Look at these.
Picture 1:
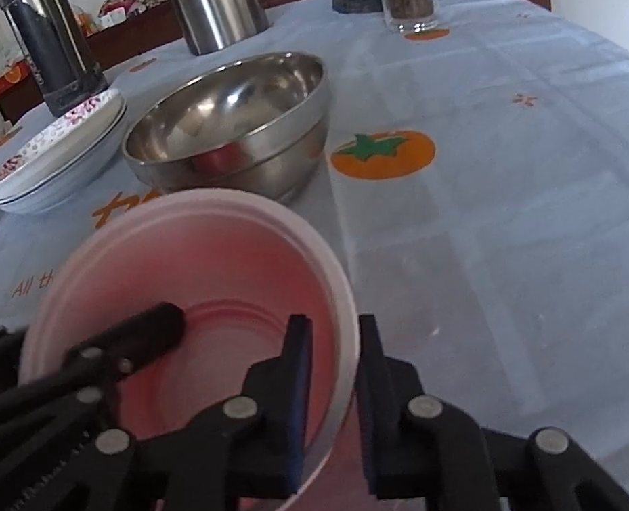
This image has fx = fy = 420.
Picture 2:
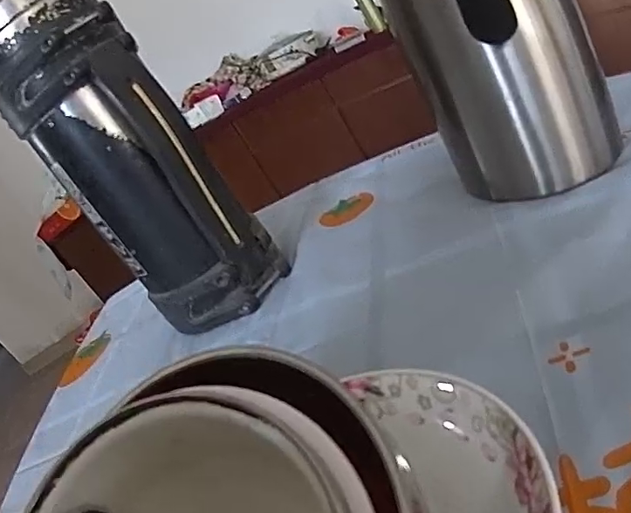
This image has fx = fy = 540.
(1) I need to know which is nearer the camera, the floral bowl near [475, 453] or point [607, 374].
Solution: The nearer one is the floral bowl near [475, 453].
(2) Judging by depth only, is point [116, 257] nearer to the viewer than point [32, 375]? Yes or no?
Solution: yes
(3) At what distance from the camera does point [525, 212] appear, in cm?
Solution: Roughly 33.1 centimetres from the viewpoint.
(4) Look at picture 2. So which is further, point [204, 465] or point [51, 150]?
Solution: I'd go with point [51, 150].
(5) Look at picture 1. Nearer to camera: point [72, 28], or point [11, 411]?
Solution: The closer one is point [11, 411].
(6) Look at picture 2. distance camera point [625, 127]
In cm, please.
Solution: Somewhere near 36.6 centimetres.
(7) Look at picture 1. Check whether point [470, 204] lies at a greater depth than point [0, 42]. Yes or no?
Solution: no
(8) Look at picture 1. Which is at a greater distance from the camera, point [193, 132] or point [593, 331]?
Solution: Point [193, 132], by depth.
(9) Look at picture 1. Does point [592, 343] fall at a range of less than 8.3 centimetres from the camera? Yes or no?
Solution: no
